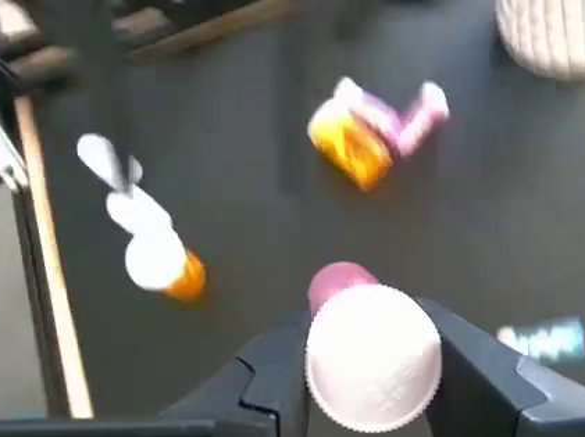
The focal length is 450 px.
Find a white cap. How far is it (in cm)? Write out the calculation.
Position in the image: (375, 340)
Endpoints: (373, 285), (373, 432)
Apparent size = 432 − 285 = 147 px
Physical size ≈ 3.0 cm
Distance = focal length × physical size / apparent size = 450 × 3.0 / 147 = 9.2 cm
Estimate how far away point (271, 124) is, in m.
0.472
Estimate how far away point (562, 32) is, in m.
0.414
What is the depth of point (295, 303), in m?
0.406
